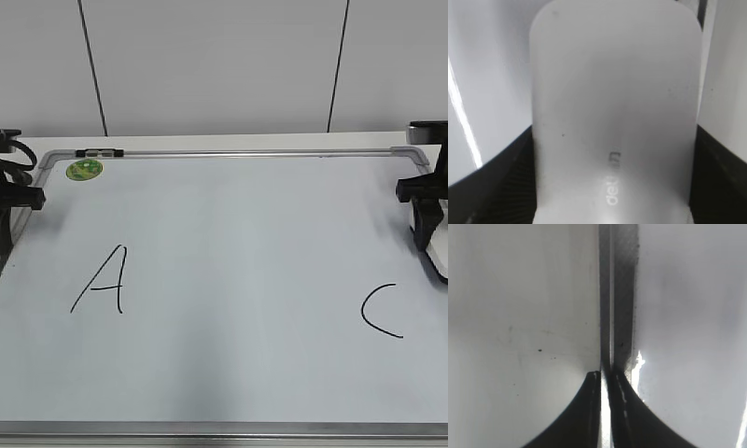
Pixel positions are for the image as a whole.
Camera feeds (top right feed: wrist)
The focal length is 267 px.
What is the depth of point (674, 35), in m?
0.09
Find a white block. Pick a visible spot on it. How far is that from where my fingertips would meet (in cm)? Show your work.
Where the fingertips would meet: pixel (612, 139), depth ≈ 12.1 cm
White block: pixel (614, 110), depth ≈ 9.9 cm
Forward = object depth - fingertip depth = 9.9 - 12.1 = -2.2 cm
Right of the fingertips ≈ 0.1 cm
Down from the fingertips ≈ -1.5 cm
Total distance = √(forward² + right² + down²) = √((-2.2)² + 0.1² + (-1.5)²) = 2.7 cm
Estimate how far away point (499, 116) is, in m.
0.15
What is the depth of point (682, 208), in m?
0.10
